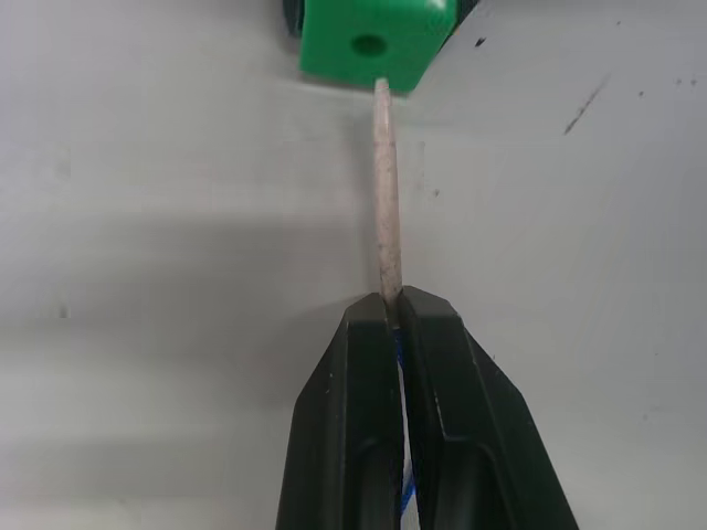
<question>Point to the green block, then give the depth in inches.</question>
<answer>x=373, y=38, 3.5 in</answer>
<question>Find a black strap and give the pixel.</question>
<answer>I can't spot any black strap.</answer>
